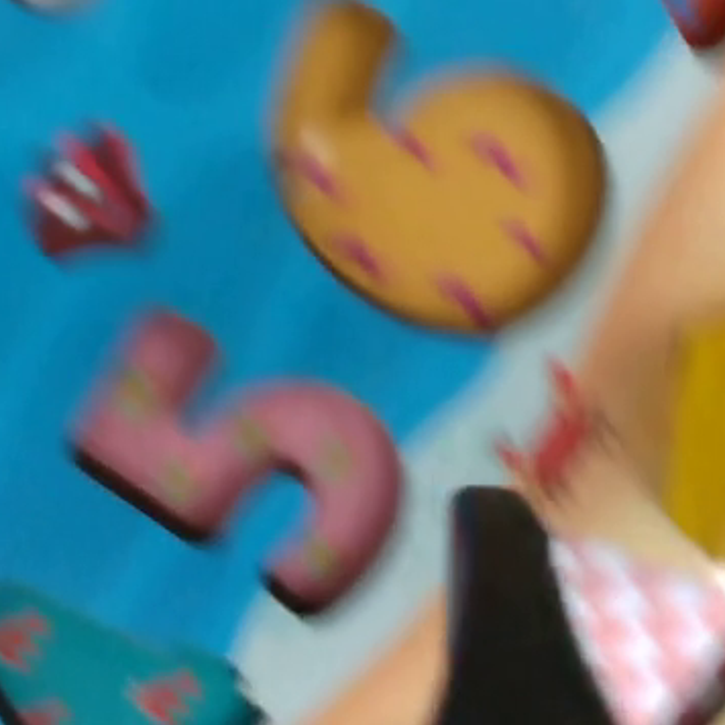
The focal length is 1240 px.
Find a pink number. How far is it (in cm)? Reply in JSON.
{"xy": [308, 430], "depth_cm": 13.6}
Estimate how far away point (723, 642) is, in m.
0.15
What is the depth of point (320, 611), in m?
0.14
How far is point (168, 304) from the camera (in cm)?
13.2
